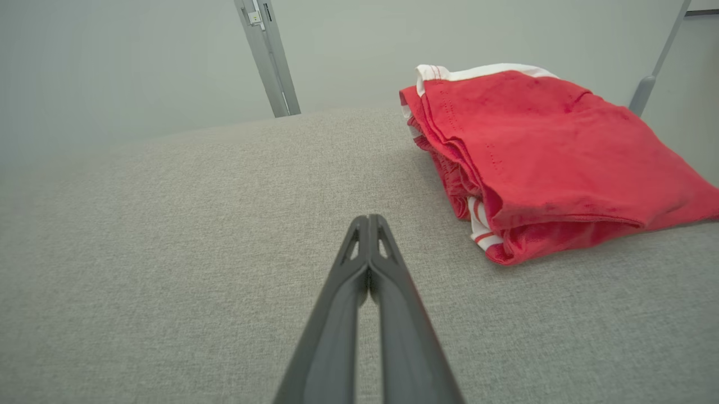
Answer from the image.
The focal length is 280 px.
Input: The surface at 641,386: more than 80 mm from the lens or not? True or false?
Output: true
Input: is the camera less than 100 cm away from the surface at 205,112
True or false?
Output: true
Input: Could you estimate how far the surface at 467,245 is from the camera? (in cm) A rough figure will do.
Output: 20
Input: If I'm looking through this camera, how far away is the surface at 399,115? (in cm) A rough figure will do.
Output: 35
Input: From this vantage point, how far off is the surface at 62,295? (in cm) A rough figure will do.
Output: 21
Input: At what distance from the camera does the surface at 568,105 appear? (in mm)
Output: 211
